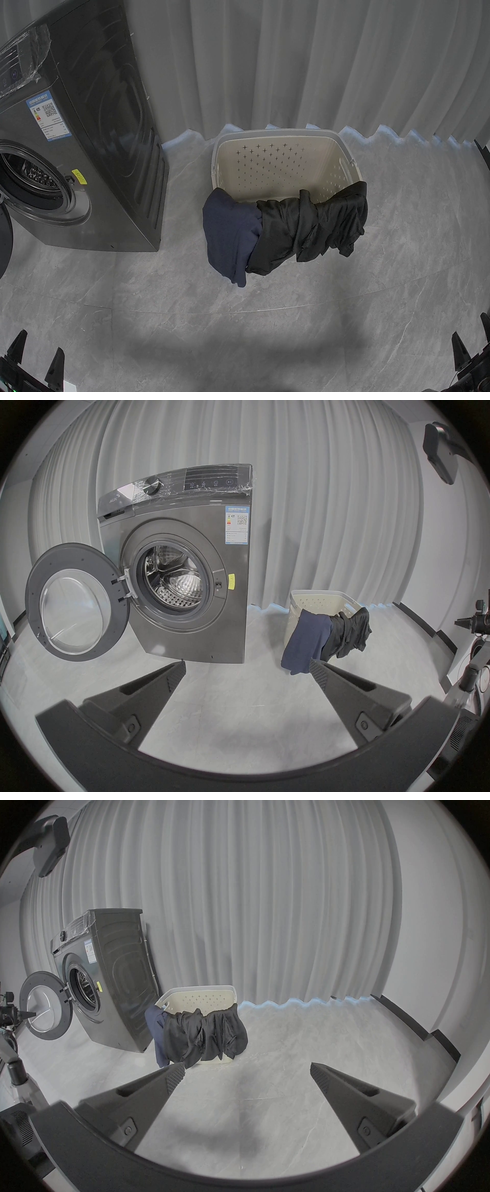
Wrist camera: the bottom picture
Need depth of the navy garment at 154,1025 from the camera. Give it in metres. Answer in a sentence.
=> The navy garment at 154,1025 appears at a camera distance of 0.480 metres.
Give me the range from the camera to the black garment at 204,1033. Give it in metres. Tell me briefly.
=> The black garment at 204,1033 sits 0.521 metres from the camera.
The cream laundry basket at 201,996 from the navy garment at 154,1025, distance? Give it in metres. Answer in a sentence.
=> The 3D distance between the cream laundry basket at 201,996 and the navy garment at 154,1025 comes to 0.322 metres.
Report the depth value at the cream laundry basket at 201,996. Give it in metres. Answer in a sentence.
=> In this image, the depth of the cream laundry basket at 201,996 is roughly 0.755 metres.
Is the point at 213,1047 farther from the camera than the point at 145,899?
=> no
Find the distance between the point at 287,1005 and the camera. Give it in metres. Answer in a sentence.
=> Measured from the camera, the point at 287,1005 is 1.218 metres away.
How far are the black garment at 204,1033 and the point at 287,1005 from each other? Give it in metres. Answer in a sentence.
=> Taking depth into account, the black garment at 204,1033 and the point at 287,1005 are 0.892 metres apart.
